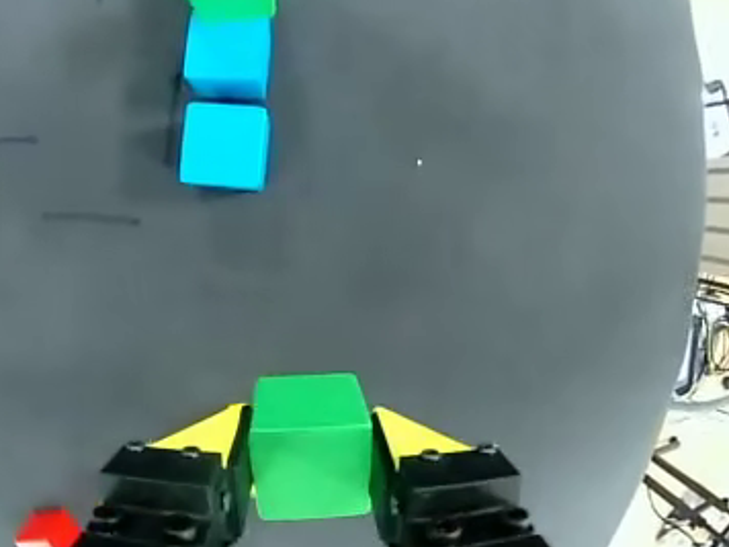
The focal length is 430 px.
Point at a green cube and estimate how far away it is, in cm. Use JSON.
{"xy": [312, 425], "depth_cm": 9.8}
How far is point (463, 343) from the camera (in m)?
0.196
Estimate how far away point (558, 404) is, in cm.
20.4
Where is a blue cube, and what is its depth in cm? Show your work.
Position in the image: (224, 136)
Endpoints: (183, 142), (267, 149)
Size in the image = √((267 − 183)² + (149 − 142)²) = 84 px
True size ≈ 3.1 cm
Distance = focal length × true size ÷ size in the image = 430 × 3.1 ÷ 84 = 15.9 cm
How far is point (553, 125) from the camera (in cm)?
18.8
